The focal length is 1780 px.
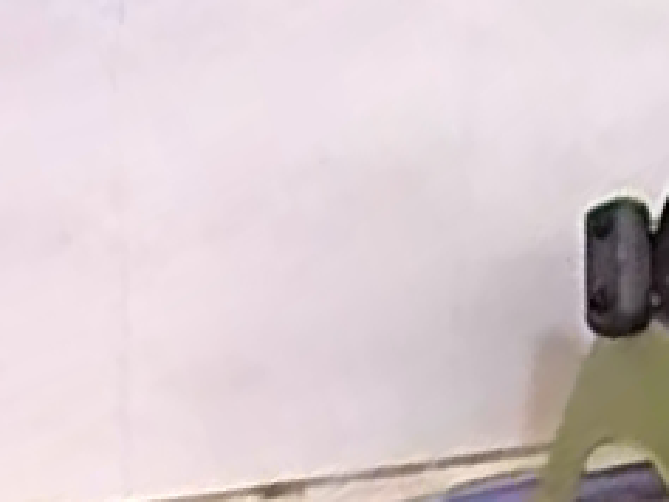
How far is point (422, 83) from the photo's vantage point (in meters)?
1.571

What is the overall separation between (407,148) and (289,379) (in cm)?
24.8

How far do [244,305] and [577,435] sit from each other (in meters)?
0.340

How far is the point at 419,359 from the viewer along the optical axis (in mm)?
1649

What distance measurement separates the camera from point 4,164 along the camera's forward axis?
152.4cm

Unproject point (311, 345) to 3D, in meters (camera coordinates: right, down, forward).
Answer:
(-0.021, 0.088, 1.659)

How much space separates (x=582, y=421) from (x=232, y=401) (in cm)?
35.7

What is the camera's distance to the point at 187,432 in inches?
66.11

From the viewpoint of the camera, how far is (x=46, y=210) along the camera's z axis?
1564 mm

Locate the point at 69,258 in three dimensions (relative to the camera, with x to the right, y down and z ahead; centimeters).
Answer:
(-24.1, 0.6, 160.3)

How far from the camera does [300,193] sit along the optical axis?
5.264ft

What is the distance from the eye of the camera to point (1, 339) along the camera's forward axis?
1.595 metres

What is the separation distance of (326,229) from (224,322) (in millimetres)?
130

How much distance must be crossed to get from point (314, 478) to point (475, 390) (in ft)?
0.555

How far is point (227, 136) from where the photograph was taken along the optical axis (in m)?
1.564

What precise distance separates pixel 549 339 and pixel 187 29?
17.12 inches

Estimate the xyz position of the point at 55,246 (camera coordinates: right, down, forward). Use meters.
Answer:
(-0.252, -0.004, 1.589)

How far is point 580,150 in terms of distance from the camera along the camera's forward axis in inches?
63.37
